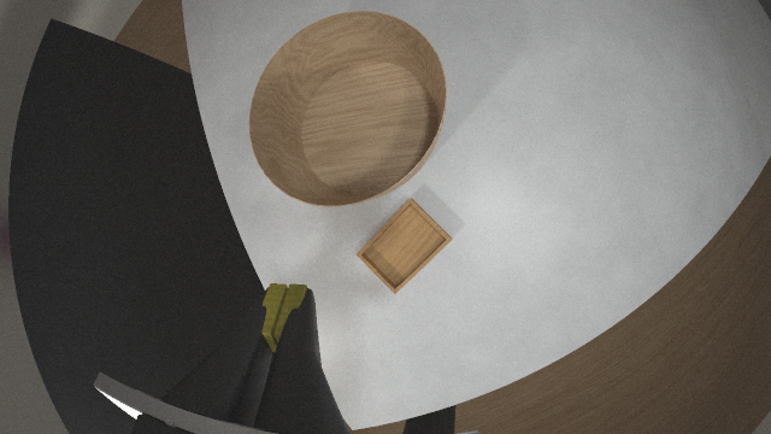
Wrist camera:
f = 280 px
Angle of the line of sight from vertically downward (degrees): 14
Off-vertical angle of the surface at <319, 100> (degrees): 89
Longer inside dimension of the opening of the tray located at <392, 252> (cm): 7
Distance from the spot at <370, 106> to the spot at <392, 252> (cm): 16
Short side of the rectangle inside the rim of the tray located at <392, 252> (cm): 5
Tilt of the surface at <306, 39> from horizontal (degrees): 85
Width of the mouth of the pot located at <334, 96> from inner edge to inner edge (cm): 18
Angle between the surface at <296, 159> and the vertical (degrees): 9
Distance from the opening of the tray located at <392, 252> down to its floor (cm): 1
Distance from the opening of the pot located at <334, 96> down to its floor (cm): 8
